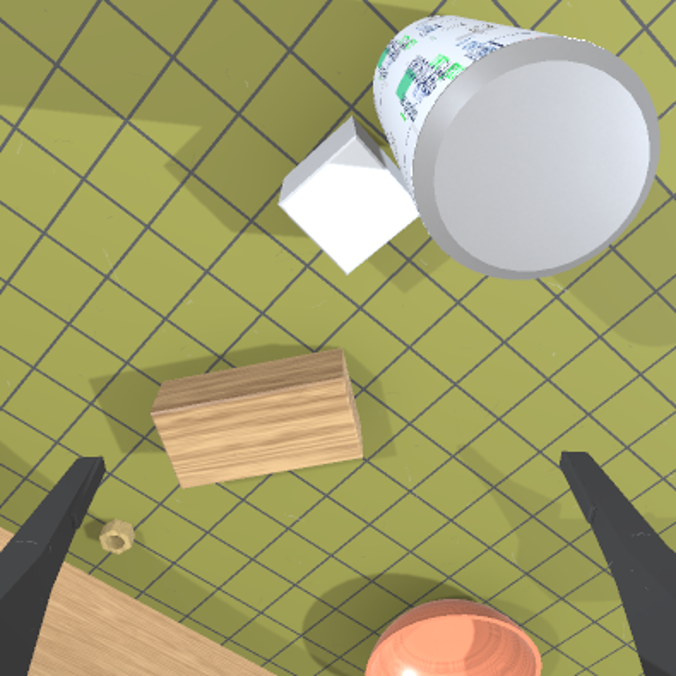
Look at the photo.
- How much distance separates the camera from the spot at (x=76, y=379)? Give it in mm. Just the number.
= 312
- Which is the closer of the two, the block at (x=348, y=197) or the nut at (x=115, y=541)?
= block
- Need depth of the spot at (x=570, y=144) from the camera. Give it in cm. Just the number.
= 12.6
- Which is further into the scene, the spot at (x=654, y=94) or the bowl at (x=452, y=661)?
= bowl at (x=452, y=661)
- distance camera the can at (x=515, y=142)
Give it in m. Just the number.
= 0.125
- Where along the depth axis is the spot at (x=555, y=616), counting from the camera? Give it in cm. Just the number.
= 40.7
